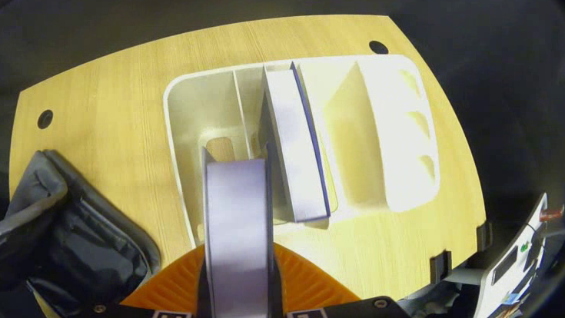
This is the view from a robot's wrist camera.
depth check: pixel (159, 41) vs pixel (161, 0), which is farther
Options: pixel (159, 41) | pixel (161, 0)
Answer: pixel (159, 41)
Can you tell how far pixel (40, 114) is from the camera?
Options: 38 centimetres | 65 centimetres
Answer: 38 centimetres
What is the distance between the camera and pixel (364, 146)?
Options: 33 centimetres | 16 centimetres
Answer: 33 centimetres
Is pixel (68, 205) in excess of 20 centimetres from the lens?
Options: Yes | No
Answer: Yes
